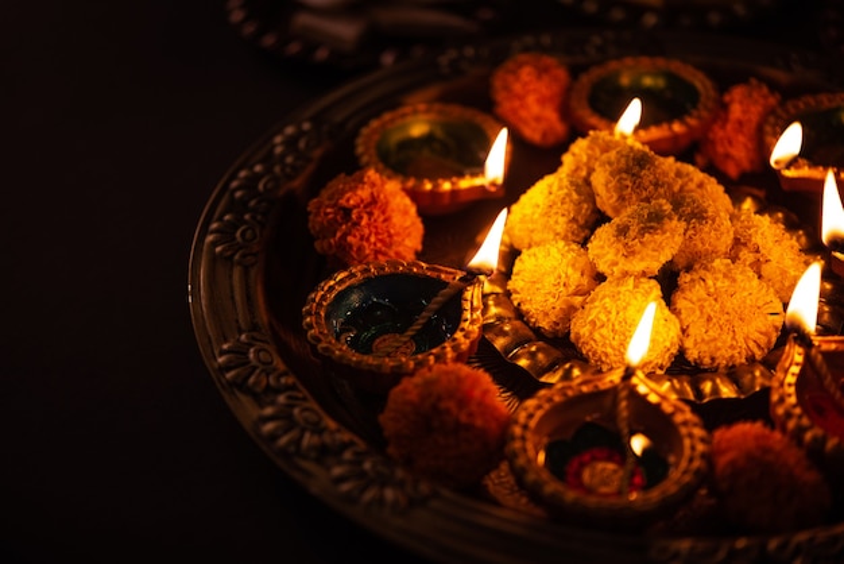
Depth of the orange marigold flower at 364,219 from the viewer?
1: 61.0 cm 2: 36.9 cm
1
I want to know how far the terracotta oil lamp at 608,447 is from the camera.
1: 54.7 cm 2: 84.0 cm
1
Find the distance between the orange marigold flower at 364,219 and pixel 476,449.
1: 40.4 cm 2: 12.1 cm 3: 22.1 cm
2
